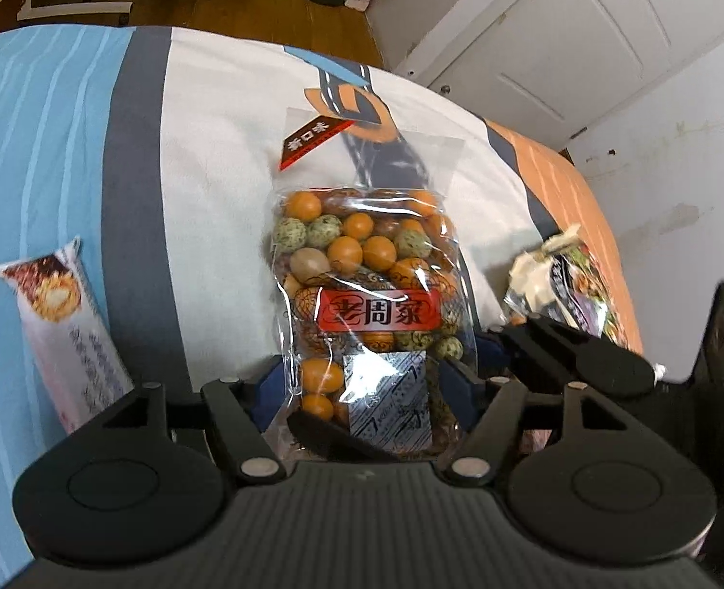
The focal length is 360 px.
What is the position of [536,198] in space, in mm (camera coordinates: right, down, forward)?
(176, -94, 323)

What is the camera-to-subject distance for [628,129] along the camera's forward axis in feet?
3.811

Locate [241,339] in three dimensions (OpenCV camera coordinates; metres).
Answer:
(-0.053, 0.020, 0.154)

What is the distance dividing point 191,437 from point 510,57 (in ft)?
4.328

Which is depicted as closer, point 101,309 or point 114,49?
point 101,309

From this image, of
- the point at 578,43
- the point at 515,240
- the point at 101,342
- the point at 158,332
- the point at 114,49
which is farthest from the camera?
the point at 578,43

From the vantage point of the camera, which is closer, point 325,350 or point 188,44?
point 325,350

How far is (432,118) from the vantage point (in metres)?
0.299

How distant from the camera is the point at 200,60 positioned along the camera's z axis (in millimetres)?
194

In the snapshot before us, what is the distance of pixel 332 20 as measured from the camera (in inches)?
40.75

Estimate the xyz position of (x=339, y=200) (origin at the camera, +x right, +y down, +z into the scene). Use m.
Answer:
(-0.011, -0.047, 0.177)

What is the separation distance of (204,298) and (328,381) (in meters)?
0.066

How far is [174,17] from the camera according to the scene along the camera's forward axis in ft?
2.286

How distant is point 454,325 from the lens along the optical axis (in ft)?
0.565

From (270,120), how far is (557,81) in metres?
1.357

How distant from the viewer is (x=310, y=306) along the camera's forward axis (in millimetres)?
159

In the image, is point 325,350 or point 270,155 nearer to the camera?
point 325,350

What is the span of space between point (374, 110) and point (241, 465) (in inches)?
10.85

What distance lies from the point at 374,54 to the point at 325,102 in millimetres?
1100

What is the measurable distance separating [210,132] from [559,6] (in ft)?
3.899

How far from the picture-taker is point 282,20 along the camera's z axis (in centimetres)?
90.9

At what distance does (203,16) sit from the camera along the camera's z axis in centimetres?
74.9

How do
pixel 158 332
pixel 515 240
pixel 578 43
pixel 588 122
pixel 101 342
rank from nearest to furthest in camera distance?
1. pixel 101 342
2. pixel 158 332
3. pixel 515 240
4. pixel 578 43
5. pixel 588 122
